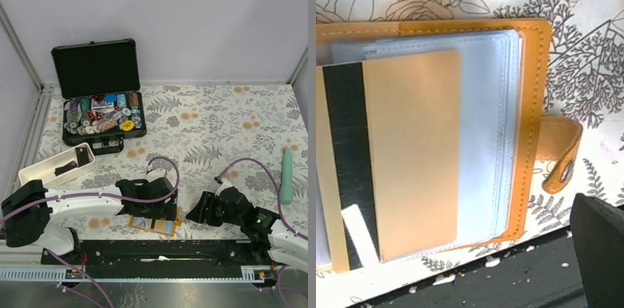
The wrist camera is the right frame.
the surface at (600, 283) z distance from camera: 126 mm
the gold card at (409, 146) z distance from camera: 176 mm
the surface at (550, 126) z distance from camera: 195 mm
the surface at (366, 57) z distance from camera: 155 mm
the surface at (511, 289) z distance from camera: 237 mm
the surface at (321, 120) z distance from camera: 161 mm
